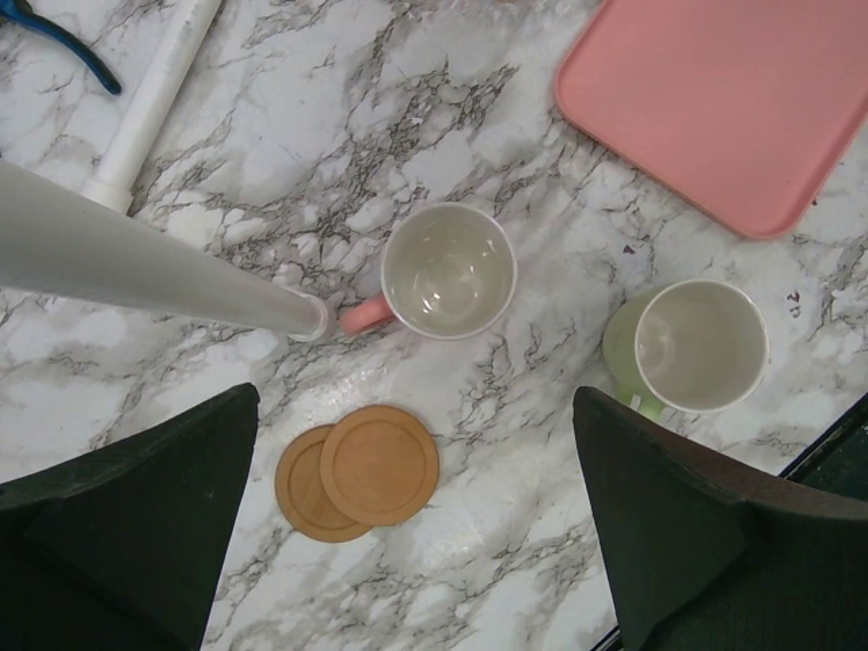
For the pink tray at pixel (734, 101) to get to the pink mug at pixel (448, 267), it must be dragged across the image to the left.
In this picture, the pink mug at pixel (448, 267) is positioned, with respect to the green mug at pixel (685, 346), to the left.
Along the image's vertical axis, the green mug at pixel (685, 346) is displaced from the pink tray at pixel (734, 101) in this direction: down.
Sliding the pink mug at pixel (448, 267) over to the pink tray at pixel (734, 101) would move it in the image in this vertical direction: up.
